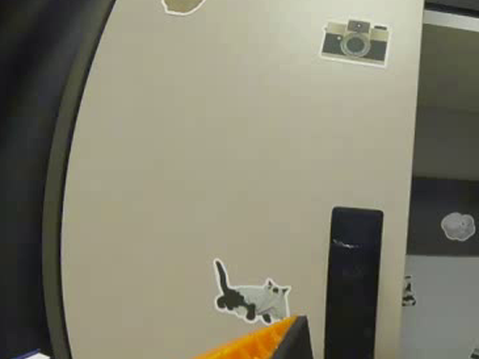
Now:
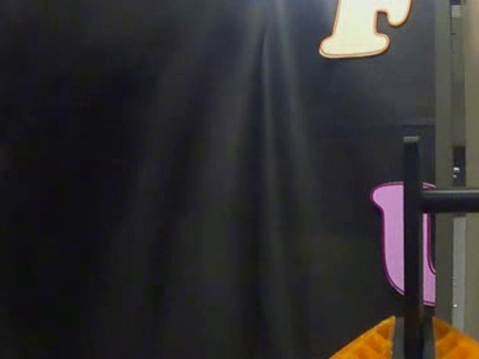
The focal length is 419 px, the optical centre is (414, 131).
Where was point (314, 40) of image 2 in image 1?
hidden
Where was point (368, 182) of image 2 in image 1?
hidden
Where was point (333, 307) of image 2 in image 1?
hidden
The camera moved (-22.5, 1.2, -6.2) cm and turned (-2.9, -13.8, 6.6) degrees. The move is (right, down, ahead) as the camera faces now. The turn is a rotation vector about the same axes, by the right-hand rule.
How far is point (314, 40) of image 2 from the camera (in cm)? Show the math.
Match in image 1: hidden, so can't triangulate
Estimated depth ≈ 100.1 cm
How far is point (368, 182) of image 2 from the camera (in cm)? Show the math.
Match in image 1: hidden, so can't triangulate
Estimated depth ≈ 91.4 cm
